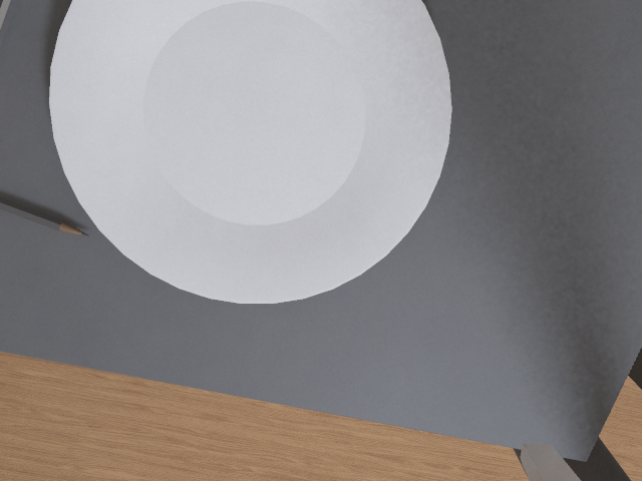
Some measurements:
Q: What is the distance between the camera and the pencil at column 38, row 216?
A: 0.419 m
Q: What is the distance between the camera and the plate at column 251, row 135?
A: 0.410 m
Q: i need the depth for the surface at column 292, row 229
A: 0.432 m
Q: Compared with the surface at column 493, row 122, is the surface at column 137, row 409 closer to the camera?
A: no
